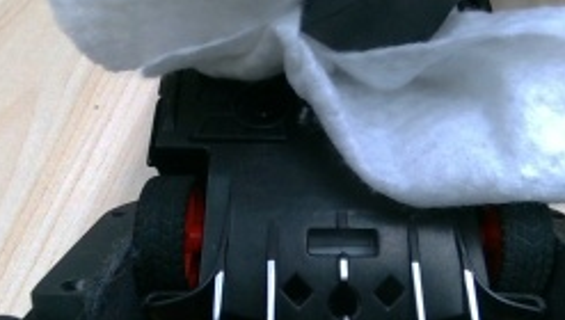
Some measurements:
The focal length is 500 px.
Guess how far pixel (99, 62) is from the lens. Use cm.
8.0

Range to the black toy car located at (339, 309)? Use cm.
6.8

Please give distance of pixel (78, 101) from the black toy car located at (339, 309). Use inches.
4.2

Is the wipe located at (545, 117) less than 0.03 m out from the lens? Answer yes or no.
No.

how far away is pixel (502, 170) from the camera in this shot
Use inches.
2.7

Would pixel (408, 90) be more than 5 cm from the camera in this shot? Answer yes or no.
Yes.

